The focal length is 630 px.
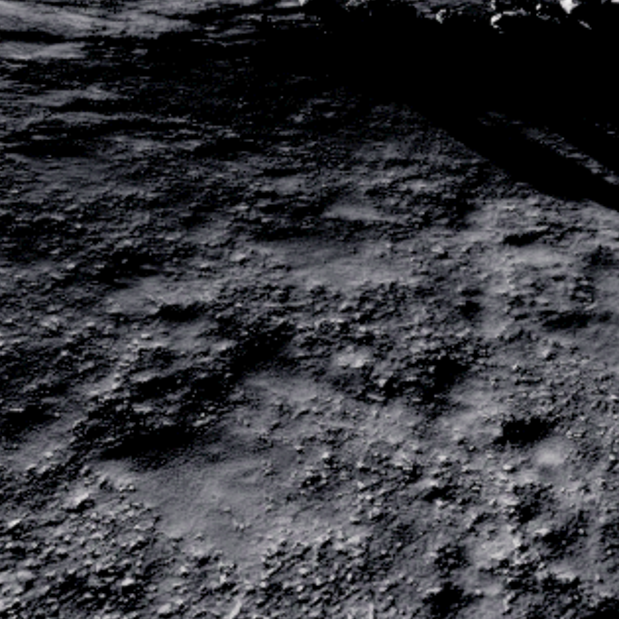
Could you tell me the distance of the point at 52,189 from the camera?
891 cm

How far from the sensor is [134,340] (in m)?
7.30

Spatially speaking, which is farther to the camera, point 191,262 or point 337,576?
point 191,262

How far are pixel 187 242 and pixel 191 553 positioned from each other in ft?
14.8

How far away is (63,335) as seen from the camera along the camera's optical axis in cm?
705

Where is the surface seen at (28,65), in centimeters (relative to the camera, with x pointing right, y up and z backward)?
(-602, 520, -1220)

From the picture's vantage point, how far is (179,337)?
7.49m

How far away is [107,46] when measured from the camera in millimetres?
13561

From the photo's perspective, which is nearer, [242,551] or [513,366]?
[242,551]

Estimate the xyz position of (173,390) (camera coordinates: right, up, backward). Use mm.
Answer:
(-1496, -828, -6879)

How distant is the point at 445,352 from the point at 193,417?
3.31 meters

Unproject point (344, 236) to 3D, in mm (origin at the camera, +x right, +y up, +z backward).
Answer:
(501, 1175, -9788)

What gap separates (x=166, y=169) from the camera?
399 inches

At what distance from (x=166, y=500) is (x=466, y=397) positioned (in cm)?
364

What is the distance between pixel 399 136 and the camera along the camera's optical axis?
41.4 feet

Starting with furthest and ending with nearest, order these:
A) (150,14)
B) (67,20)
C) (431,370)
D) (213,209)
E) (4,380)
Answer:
(150,14) → (67,20) → (213,209) → (431,370) → (4,380)

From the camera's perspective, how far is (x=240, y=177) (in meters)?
10.6

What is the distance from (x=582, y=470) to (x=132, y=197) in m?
6.74

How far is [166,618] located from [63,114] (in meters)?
8.82

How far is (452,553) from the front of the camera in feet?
20.4

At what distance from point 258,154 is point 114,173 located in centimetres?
285

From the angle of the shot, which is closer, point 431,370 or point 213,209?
point 431,370

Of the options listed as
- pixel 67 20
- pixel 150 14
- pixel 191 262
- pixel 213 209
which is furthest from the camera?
pixel 150 14
